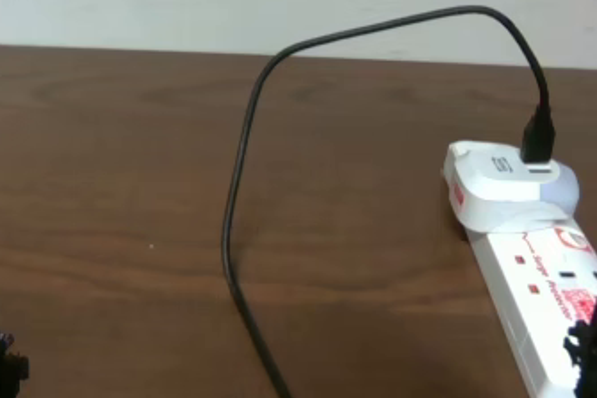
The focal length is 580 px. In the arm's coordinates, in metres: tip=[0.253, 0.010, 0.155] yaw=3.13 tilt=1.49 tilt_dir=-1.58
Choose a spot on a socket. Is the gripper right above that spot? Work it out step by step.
Socket: pixel (540, 295)
Spot straight below the gripper: below the image
Error right in the image: about 0.131 m
Error up in the image: about 0.154 m
Image right, in the arm's axes = (cos(yaw), sin(yaw)) = (cos(3.13), sin(3.13)) = (-1.000, 0.012)
Image up, in the arm's axes = (-sin(yaw), cos(yaw)) = (-0.012, -1.000)
Move = error right * image right + error up * image up = 0.131 * (-1.000, 0.012) + 0.154 * (-0.012, -1.000) = (-0.133, -0.152) m
New position = tip + move = (0.253, 0.010) + (-0.133, -0.152) = (0.120, -0.142) m
Distance to move = sqrt((-0.133)^2 + (-0.152)^2) = 0.202 m
Lined up (within 0.02 m)? 0.202 >= 0.02, so no
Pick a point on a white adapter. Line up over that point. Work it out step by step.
White adapter: pixel (494, 177)
Spot straight below the gripper: below the image
Error right in the image: about 0.120 m
Error up in the image: about 0.214 m
Image right, in the arm's axes = (cos(yaw), sin(yaw)) = (cos(3.13), sin(3.13)) = (-1.000, 0.012)
Image up, in the arm's axes = (-sin(yaw), cos(yaw)) = (-0.012, -1.000)
Move = error right * image right + error up * image up = 0.120 * (-1.000, 0.012) + 0.214 * (-0.012, -1.000) = (-0.123, -0.213) m
New position = tip + move = (0.253, 0.010) + (-0.123, -0.213) = (0.130, -0.203) m
Distance to move = sqrt((-0.123)^2 + (-0.213)^2) = 0.246 m
Already lined up (within 0.02 m)? 0.246 >= 0.02, so no
